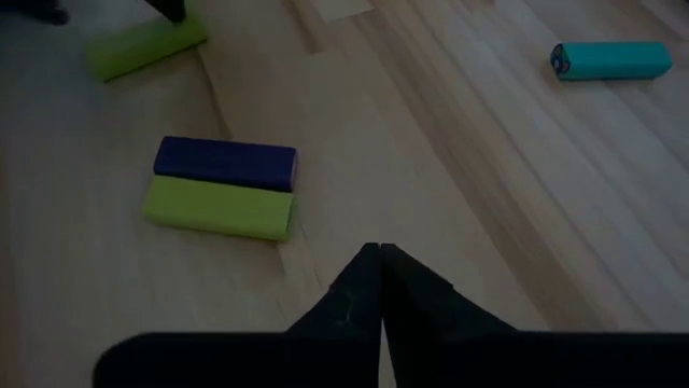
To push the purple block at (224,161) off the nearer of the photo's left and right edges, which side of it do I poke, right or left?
Right
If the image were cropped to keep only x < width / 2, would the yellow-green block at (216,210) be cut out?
No
